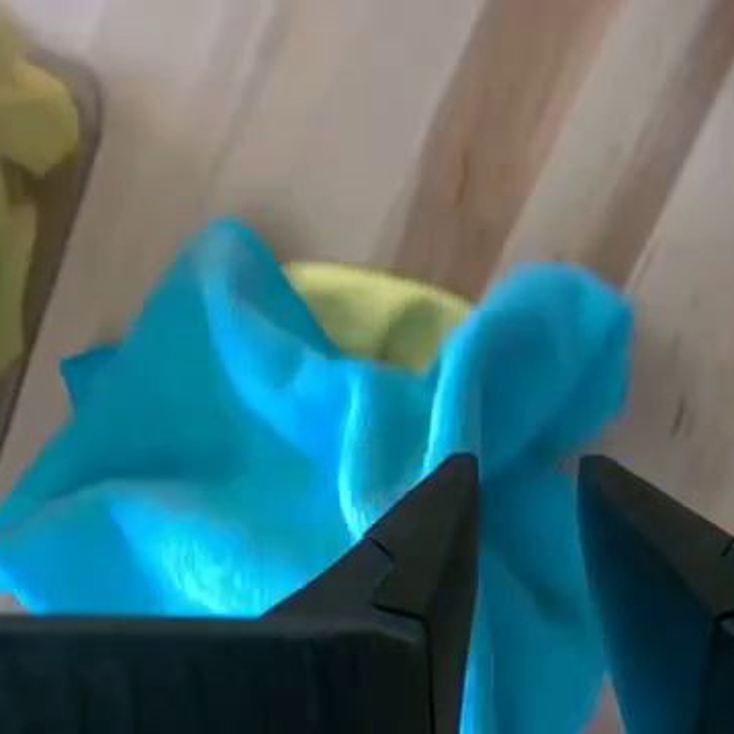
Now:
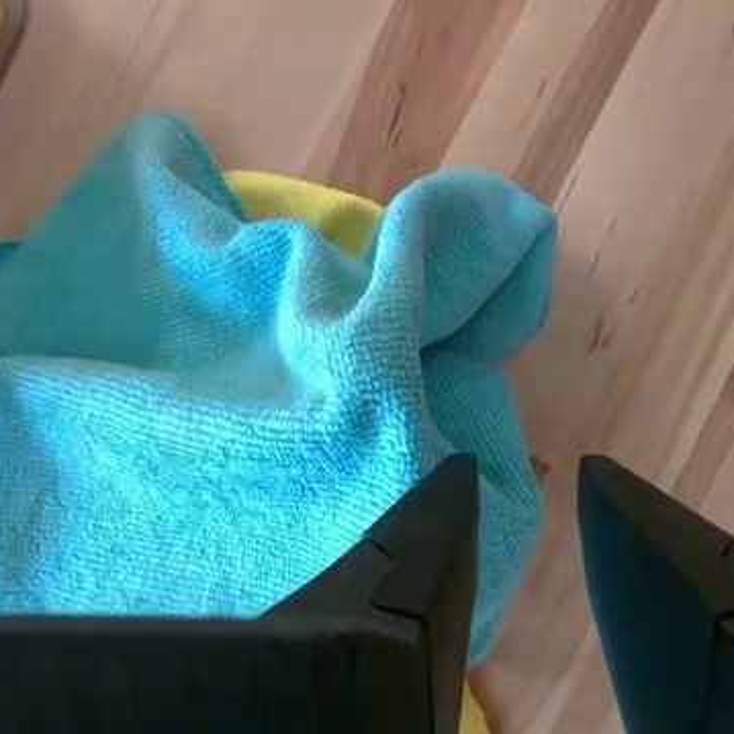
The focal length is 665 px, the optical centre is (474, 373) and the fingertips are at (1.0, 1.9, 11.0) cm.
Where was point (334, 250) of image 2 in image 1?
[396, 379]
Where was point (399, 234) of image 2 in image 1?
[460, 370]
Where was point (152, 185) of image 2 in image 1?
[220, 318]
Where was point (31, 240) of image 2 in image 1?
[123, 349]
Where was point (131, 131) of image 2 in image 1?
[199, 252]
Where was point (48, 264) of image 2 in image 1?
[138, 376]
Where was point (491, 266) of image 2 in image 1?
[558, 382]
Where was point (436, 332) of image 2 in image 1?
[499, 455]
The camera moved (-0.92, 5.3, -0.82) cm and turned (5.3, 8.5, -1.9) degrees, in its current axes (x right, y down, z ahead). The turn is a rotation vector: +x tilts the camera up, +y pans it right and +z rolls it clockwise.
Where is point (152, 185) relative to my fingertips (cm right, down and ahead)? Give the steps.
In image 1: (220, 318)
Lens distortion: small
Without the rotation = (220, 318) rotated by (-5.3, -8.5, 1.9) degrees = (102, 367)
Disparity in y = 367 - 185 = 182 px
Pixels from centre = 367 - 373 = -6 px
Depth = (focal length * move down - pixels from centre * move ahead) / disparity = (665 * 5.3 - (-6) * (-0.82)) / 182 = (3524.5 - 4.92) / 182 = 3519.58 / 182 = 19.3 cm
Right of the camera: about -9.5 cm
Down from the camera: about -5.5 cm
From the fingertips = (right, down, depth) - fingertips = (-9.5, -5.5, 19.3) - (1.0, 1.9, 11.0) = (-10.5, -7.4, 8.3) cm
Between the fingers? no
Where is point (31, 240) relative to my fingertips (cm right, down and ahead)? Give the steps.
In image 1: (123, 349)
Lens distortion: small
Without the rotation = (123, 349) rotated by (-5.3, -8.5, 1.9) degrees = (-15, 397)
Disparity in y = 397 - 240 = 157 px
Pixels from centre = 397 - 373 = 24 px
Depth = (focal length * move down - pixels from centre * move ahead) / disparity = (665 * 5.3 - 24 * (-0.82)) / 157 = (3524.5 - (-19.68)) / 157 = 3544.18 / 157 = 22.6 cm
Right of the camera: about -15.3 cm
Down from the camera: about -4.6 cm
From the fingertips = (right, down, depth) - fingertips = (-15.3, -4.6, 22.6) - (1.0, 1.9, 11.0) = (-16.3, -6.5, 11.6) cm
Between the fingers? no
